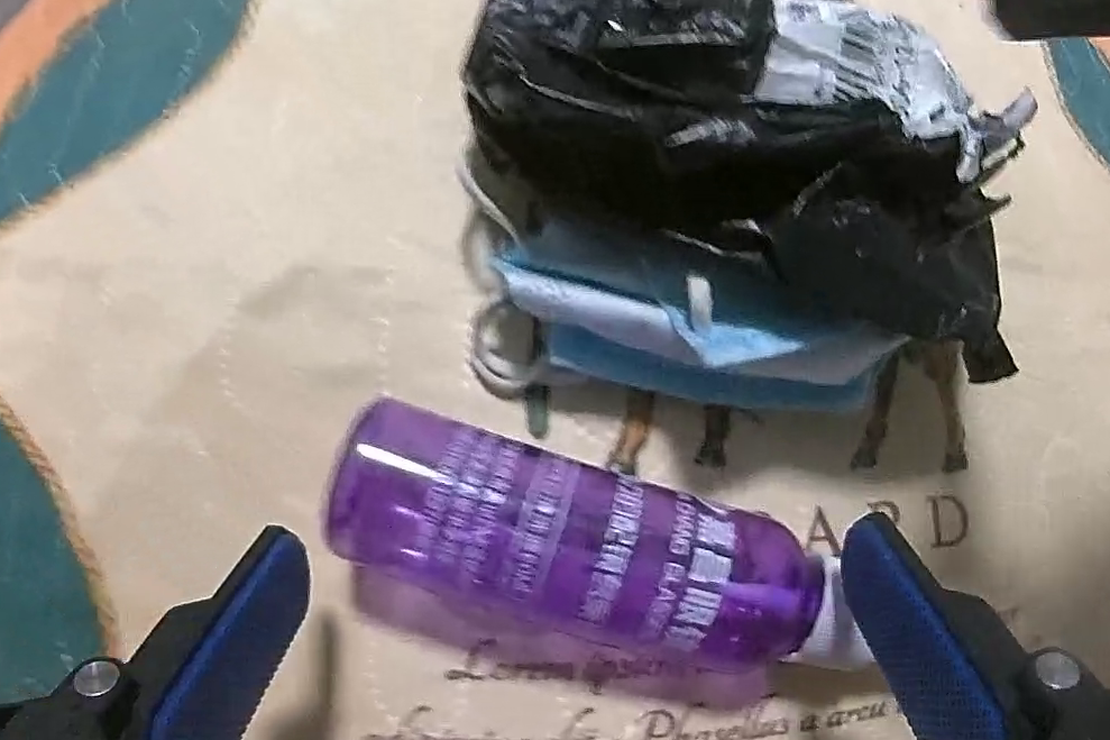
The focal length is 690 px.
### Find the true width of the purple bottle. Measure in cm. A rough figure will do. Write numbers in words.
three centimetres

